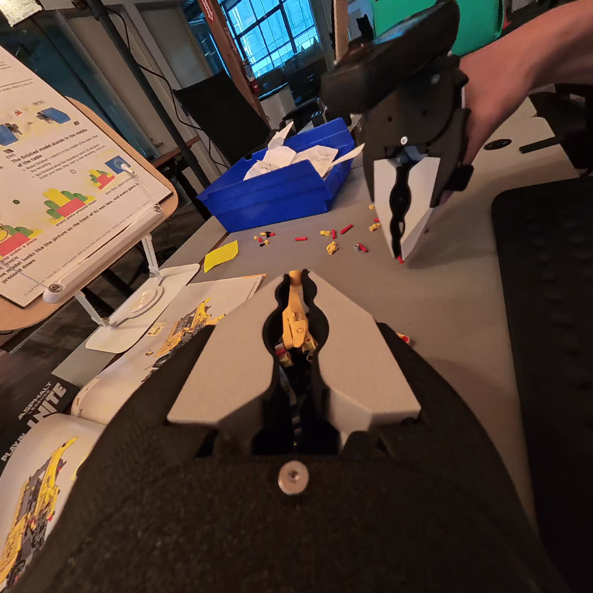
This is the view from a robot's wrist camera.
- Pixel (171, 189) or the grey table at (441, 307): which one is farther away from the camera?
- Pixel (171, 189).
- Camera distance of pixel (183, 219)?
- Around 3.87 meters.
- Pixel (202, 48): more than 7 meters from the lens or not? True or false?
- False.
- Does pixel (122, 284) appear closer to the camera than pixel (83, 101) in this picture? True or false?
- True.
